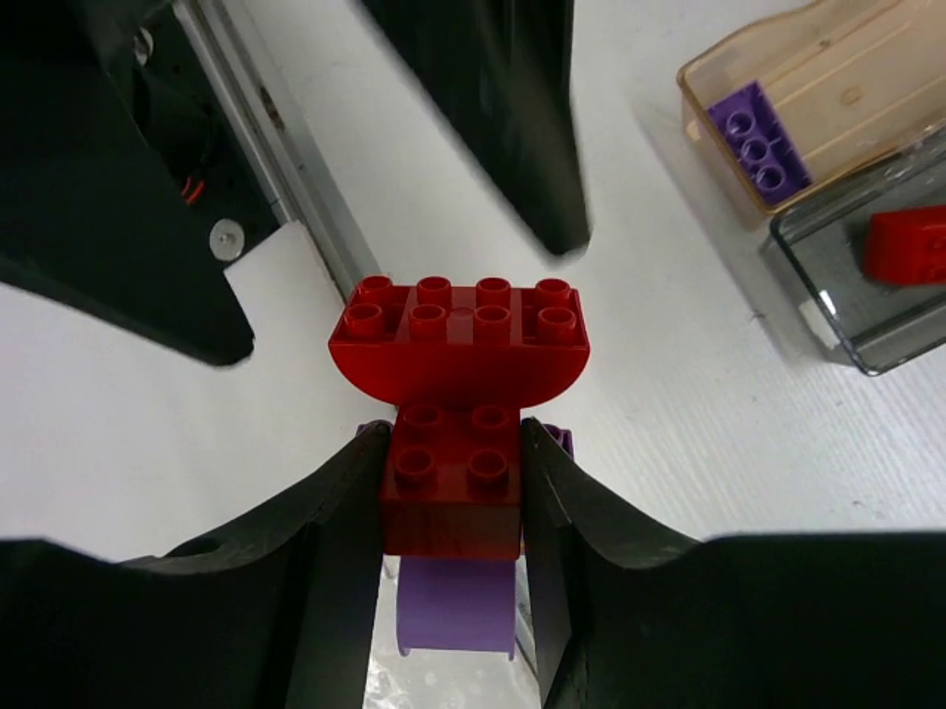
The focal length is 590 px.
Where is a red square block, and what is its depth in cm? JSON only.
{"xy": [451, 488], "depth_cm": 12.7}
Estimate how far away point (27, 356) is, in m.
0.483
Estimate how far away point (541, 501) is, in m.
0.095
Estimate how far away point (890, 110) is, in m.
0.292
